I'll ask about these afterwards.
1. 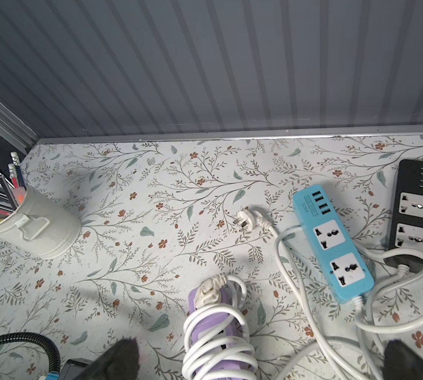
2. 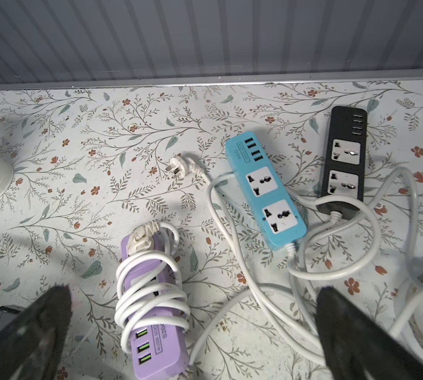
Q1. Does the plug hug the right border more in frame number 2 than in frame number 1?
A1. no

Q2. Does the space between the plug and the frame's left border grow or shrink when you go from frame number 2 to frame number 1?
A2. grow

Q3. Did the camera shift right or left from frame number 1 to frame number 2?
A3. right

